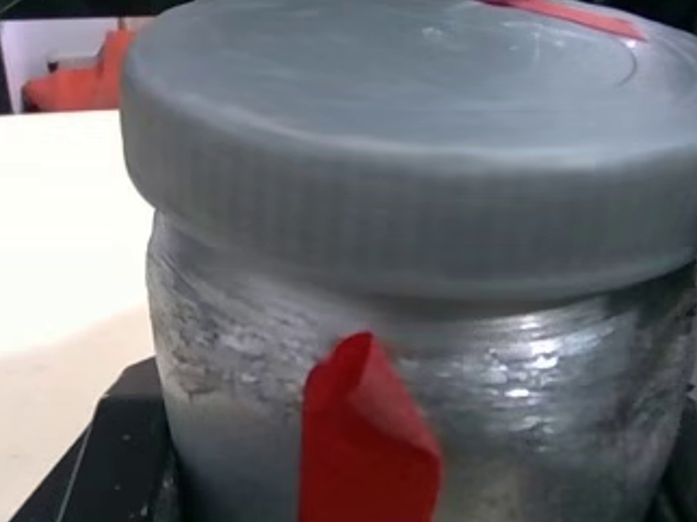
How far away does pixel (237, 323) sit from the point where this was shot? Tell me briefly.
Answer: 6.0 centimeters or so.
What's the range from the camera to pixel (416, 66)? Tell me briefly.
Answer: 6.5 centimeters.
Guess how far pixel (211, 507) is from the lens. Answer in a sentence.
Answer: It's roughly 6.7 centimeters from the lens.
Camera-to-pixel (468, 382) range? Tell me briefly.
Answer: Depth: 5.7 centimeters.
